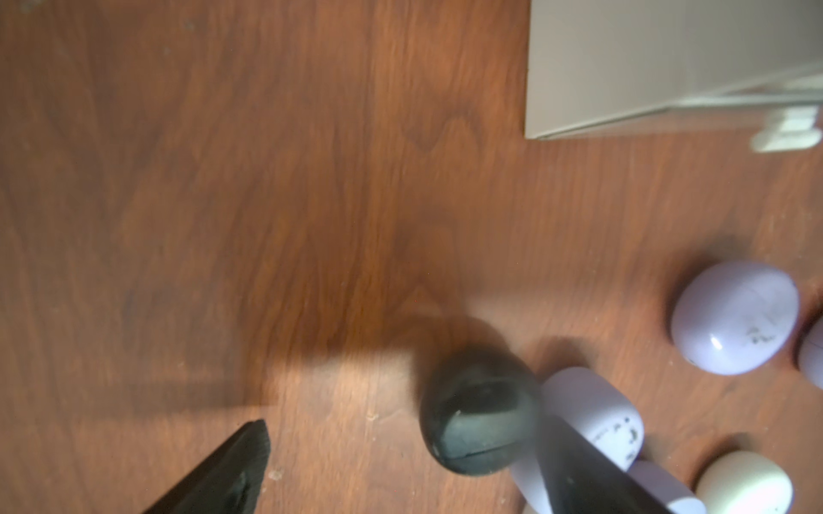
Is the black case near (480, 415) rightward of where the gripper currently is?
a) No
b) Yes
b
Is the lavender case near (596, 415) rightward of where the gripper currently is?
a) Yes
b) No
a
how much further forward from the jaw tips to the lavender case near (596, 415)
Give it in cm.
0.9 centimeters.
